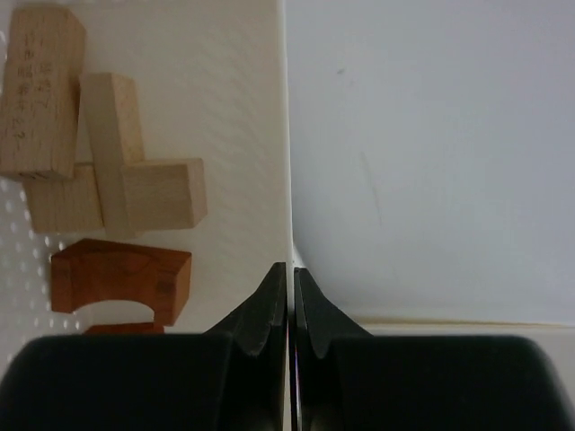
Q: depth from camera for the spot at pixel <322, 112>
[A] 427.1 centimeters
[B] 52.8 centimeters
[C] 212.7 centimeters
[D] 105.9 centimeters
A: [B] 52.8 centimeters
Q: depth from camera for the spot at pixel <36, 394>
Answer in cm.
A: 3.0 centimeters
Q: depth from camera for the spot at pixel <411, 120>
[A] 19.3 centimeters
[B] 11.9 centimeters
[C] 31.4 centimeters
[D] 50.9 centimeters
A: [D] 50.9 centimeters
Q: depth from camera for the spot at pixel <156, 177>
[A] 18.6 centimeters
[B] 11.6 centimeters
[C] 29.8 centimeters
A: [A] 18.6 centimeters
